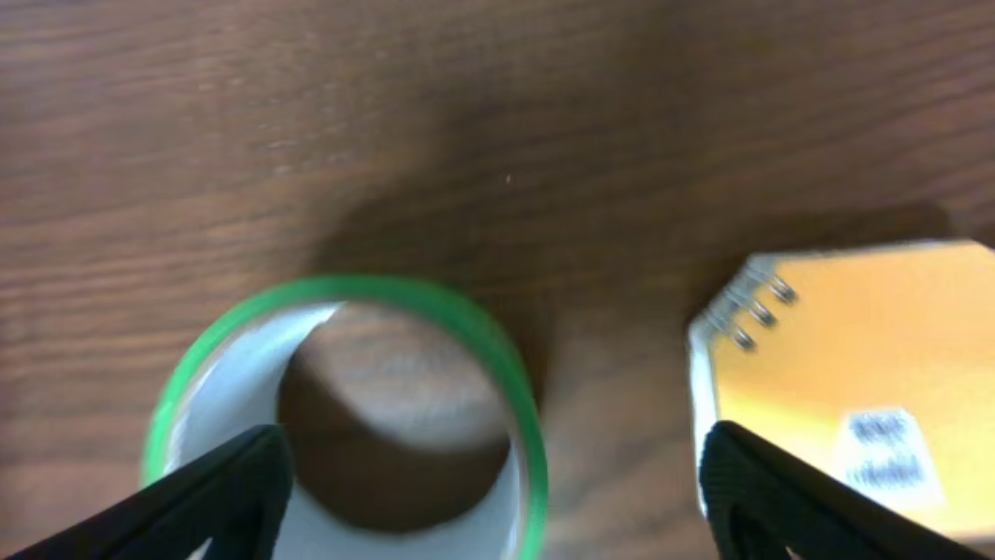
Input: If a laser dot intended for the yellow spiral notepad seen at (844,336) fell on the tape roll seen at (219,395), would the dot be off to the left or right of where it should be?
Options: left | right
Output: left
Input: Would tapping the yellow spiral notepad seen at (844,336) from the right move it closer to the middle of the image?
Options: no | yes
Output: yes
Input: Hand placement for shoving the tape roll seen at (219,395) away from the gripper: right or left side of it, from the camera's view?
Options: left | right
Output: right
